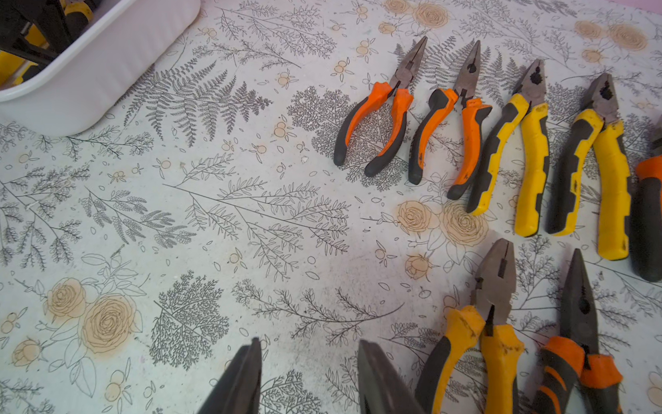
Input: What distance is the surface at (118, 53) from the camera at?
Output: about 23.2 cm
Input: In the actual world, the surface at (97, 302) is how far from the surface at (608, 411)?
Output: about 35.3 cm
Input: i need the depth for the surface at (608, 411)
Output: about 18.5 cm
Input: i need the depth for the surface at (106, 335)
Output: about 18.2 cm
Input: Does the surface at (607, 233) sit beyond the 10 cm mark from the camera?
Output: yes
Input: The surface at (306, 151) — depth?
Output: about 25.2 cm
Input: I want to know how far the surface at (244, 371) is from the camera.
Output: about 7.8 cm
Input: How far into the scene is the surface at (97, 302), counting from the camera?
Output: about 19.0 cm
